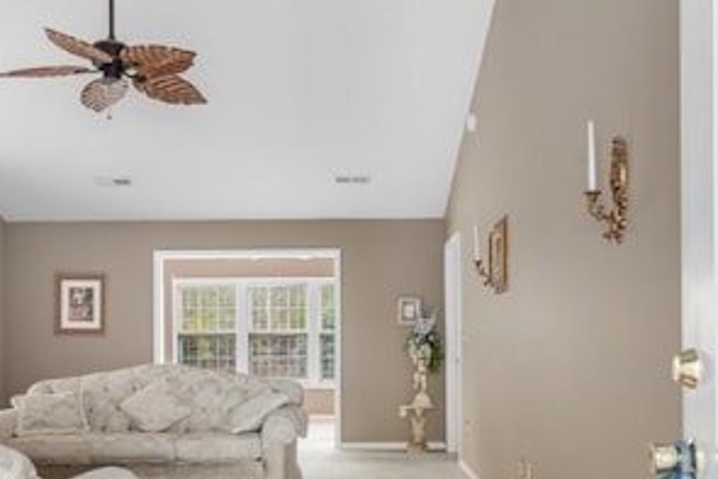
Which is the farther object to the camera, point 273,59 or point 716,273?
point 273,59

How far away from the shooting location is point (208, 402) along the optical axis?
16.8 ft

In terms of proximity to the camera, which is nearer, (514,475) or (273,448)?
(514,475)

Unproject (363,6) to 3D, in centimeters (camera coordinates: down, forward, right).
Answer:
(-144, 504, 3)

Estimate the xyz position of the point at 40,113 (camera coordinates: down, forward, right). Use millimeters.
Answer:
(-954, 6076, -2469)

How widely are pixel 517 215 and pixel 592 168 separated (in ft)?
5.50

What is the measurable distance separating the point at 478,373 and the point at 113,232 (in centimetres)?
437

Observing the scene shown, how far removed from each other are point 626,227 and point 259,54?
3539 mm

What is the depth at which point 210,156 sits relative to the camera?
22.0ft

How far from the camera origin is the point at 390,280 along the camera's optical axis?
7.85 meters

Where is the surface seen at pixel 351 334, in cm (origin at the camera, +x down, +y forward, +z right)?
(98, 775, -8)

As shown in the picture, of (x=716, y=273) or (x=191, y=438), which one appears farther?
(x=191, y=438)

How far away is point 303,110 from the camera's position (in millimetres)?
6070

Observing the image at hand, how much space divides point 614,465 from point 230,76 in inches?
160

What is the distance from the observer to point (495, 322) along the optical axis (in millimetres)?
4781

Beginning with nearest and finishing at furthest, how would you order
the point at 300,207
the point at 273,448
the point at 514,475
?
1. the point at 514,475
2. the point at 273,448
3. the point at 300,207

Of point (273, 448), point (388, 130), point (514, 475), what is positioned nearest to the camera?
point (514, 475)

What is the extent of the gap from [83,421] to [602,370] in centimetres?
383

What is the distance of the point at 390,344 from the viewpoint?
7733 mm

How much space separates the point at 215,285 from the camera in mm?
10010

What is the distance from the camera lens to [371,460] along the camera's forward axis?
22.0 feet

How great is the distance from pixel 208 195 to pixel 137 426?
9.45ft

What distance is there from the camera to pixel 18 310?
784 cm
